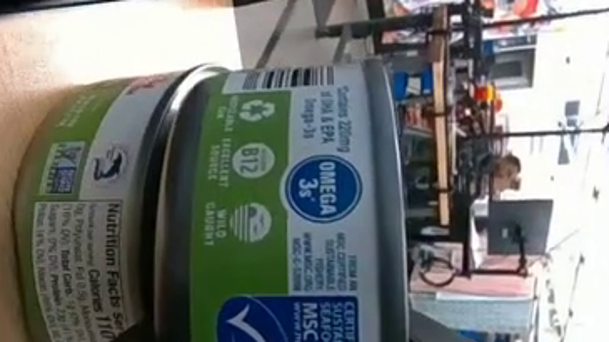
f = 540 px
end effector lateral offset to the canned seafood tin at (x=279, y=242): left: 3 mm
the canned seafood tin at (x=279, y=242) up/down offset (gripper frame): up: 25 mm
